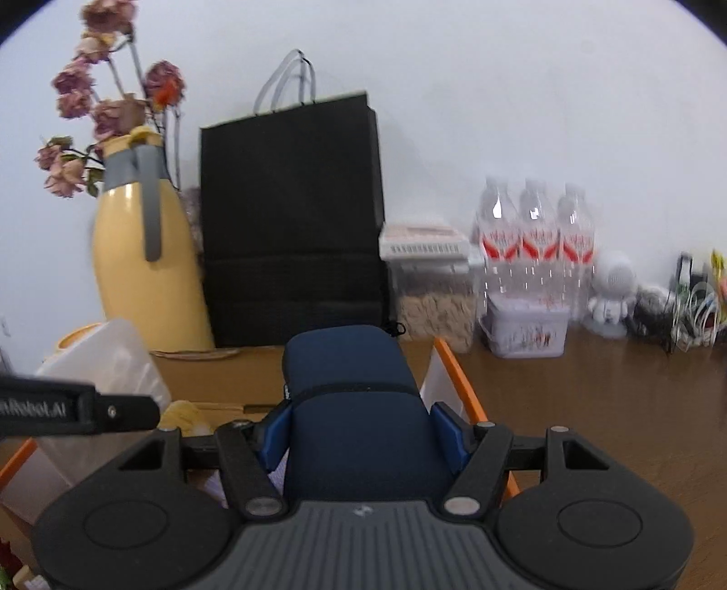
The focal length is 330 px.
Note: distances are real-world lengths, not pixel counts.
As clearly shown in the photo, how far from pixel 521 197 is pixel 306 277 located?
333 millimetres

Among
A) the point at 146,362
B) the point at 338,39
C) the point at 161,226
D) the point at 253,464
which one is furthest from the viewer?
the point at 338,39

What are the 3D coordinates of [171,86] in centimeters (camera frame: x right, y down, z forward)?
(-21.1, -26.5, 25.6)

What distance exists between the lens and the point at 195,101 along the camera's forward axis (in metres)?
0.45

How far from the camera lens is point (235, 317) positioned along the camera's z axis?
463 millimetres

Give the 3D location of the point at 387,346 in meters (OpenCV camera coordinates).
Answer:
(0.011, 0.009, 0.161)

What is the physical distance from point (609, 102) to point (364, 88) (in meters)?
0.41

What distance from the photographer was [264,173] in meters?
0.39

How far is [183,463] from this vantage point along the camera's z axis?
2.87 inches

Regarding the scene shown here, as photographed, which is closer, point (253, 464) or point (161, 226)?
point (253, 464)

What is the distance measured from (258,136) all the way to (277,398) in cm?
32.7

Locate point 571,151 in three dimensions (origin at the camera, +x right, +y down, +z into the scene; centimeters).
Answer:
(32.4, -27.3, 39.9)

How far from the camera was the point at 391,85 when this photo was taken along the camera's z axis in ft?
1.35

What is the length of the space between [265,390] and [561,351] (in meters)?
0.36

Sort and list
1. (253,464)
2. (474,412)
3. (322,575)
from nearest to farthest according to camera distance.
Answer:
(322,575), (253,464), (474,412)

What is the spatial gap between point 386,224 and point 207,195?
0.857ft

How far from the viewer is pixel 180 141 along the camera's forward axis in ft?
1.57

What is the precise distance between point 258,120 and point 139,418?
40.2 centimetres

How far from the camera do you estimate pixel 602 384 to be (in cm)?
31.6

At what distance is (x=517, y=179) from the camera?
435mm

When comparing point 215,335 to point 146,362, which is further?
point 215,335

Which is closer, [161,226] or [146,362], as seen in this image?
[146,362]

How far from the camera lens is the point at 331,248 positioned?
0.41 metres
